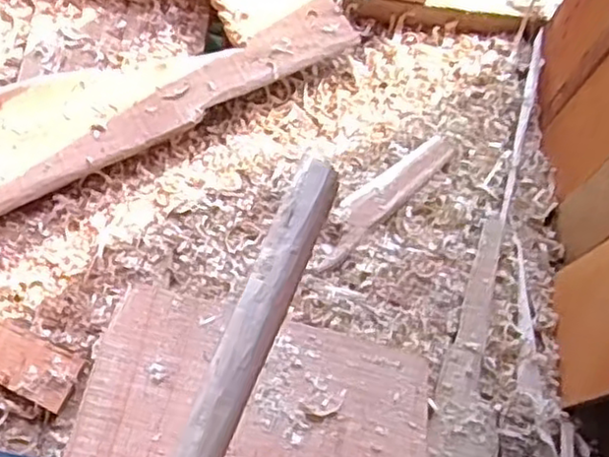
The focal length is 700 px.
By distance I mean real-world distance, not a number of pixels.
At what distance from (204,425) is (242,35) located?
0.53m

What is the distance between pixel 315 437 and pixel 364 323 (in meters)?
0.21

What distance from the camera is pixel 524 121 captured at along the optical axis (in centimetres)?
68.6

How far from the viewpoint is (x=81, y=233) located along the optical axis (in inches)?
23.97

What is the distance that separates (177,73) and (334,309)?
26.2 centimetres

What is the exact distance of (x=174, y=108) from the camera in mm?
639

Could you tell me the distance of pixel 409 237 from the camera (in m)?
0.64

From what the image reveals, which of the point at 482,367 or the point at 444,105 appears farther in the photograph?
the point at 444,105

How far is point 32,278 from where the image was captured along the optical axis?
1.932 ft

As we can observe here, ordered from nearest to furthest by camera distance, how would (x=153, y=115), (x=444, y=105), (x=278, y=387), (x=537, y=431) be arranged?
(x=278, y=387), (x=537, y=431), (x=153, y=115), (x=444, y=105)

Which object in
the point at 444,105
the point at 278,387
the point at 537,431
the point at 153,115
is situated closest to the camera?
the point at 278,387

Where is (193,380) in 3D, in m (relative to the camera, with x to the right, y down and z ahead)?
(-0.064, 0.087, 0.395)

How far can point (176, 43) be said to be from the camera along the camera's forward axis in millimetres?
702

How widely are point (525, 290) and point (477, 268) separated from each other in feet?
0.15

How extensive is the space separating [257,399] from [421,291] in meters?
0.26

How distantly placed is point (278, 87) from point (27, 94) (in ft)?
0.79

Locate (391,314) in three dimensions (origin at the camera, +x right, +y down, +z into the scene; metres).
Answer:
(0.073, 0.073, 0.606)

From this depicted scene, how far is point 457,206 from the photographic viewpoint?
654 millimetres

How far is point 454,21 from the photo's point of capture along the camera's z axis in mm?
733

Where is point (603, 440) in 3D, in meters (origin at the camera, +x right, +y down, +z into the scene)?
(0.237, 0.169, 0.582)

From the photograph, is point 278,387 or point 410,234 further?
point 410,234

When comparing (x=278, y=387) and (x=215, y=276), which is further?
(x=215, y=276)

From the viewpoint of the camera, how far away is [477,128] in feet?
2.28
